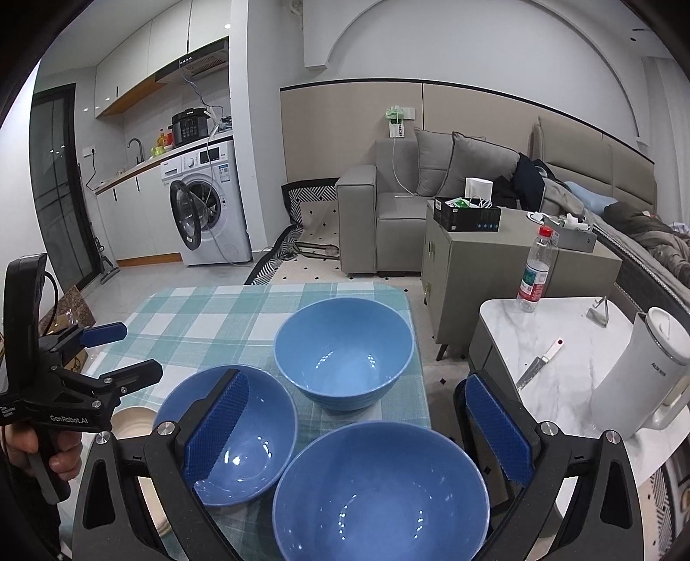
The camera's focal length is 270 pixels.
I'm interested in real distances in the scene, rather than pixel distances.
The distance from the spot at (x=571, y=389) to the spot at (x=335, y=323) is 1.6 ft.
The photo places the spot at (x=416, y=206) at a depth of 4.6 ft.
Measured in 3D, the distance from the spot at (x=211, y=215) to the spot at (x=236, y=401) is 5.8 ft.
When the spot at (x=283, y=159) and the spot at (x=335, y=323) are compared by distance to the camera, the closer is the spot at (x=335, y=323).
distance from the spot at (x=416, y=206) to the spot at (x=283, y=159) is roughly 3.6 ft
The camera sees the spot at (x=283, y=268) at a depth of 5.3 ft.
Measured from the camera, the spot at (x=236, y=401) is 0.3 ft away.
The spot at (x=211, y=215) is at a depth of 4.9 ft.
